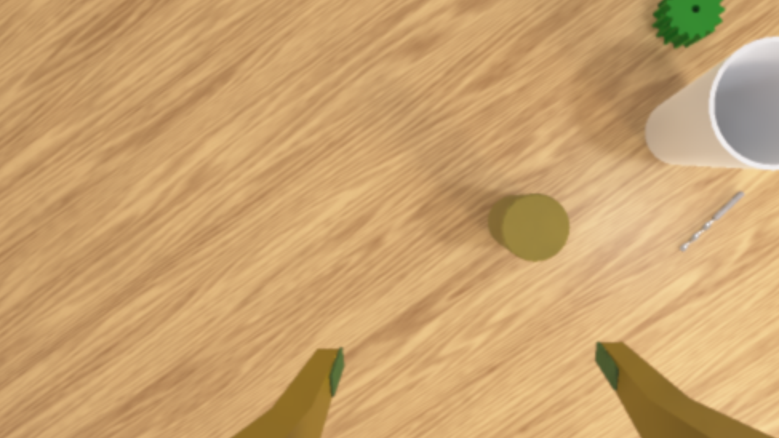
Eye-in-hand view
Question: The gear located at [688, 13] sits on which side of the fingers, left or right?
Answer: Right

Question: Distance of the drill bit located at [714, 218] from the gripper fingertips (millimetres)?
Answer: 354 mm

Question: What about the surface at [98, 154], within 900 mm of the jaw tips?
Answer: Yes

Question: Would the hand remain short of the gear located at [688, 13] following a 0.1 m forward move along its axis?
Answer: Yes

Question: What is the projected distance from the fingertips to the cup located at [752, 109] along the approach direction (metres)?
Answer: 0.227 m

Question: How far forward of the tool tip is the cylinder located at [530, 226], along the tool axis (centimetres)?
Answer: 17.2 cm

